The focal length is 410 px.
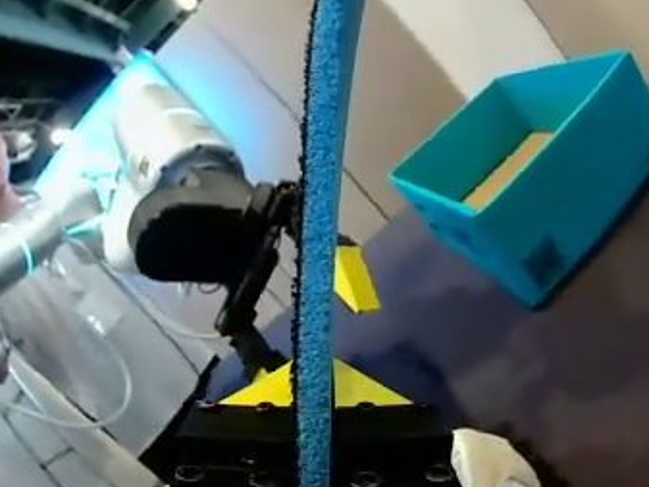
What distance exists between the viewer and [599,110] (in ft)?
1.15

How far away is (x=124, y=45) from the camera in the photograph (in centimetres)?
588.6

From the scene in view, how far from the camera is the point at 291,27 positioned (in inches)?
64.44

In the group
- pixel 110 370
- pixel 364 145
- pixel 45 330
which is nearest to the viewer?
pixel 45 330

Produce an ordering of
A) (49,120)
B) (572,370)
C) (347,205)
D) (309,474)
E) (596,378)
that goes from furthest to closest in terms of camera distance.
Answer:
(49,120)
(347,205)
(572,370)
(596,378)
(309,474)

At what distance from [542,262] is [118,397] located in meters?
0.93

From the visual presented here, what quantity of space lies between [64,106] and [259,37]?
617.7 cm

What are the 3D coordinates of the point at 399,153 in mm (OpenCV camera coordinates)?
(355, -423, 1857)

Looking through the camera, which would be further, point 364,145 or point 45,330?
point 364,145

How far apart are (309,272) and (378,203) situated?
202.9 cm

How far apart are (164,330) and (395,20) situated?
1422 mm

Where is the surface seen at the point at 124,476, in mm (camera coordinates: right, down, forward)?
(-1004, 1210, 1640)

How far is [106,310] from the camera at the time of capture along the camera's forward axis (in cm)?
86.7

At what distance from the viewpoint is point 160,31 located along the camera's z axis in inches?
230.97

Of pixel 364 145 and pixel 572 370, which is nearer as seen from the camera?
pixel 572 370

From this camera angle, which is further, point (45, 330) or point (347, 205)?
point (347, 205)

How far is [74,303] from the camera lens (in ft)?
2.67

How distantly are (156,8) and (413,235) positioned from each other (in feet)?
23.02

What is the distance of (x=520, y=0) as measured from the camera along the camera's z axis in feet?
5.39

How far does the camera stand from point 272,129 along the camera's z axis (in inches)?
75.58

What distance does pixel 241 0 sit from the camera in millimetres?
1616

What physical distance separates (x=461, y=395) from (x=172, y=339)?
79.8cm

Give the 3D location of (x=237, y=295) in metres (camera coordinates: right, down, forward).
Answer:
(-0.066, 0.040, 0.302)
